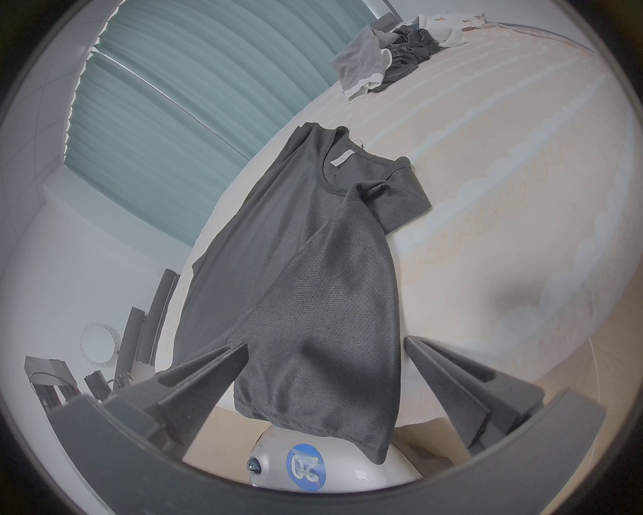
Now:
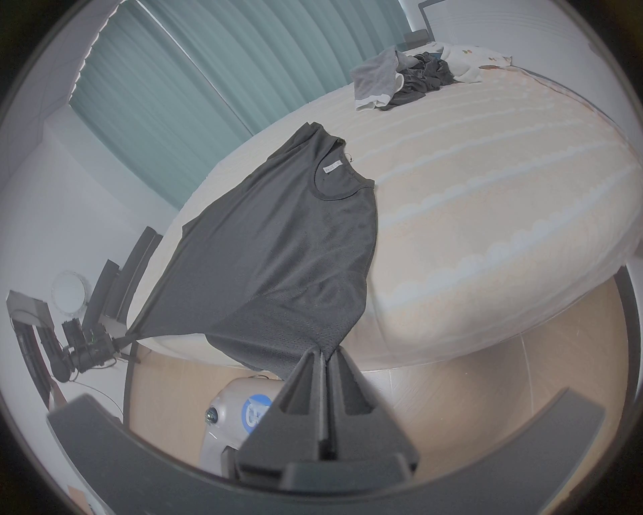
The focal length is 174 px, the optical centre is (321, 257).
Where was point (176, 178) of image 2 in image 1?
[185, 217]
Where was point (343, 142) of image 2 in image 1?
[345, 129]
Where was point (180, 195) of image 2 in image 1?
[191, 232]
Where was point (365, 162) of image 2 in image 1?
[382, 143]
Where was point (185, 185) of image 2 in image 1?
[194, 222]
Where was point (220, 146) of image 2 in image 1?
[220, 177]
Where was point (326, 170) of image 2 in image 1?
[335, 164]
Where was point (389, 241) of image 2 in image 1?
[467, 242]
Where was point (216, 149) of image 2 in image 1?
[217, 181]
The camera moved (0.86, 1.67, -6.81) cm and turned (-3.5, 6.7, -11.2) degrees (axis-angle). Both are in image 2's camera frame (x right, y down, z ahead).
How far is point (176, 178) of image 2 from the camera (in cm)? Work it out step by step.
Match in image 1: (185, 217)
Lens distortion: too large to triangulate
Estimated depth ≈ 169.5 cm
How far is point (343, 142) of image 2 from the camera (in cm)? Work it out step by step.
Match in image 1: (345, 129)
Lens distortion: too large to triangulate
Estimated depth ≈ 30.2 cm
